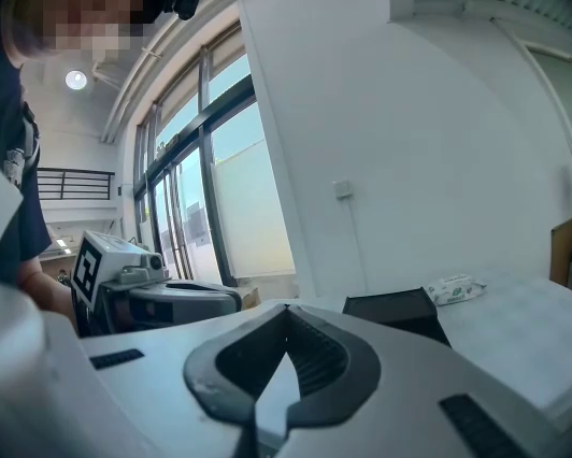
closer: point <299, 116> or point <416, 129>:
point <416, 129>
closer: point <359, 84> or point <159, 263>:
point <159, 263>
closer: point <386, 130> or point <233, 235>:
point <386, 130>
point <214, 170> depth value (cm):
170.1
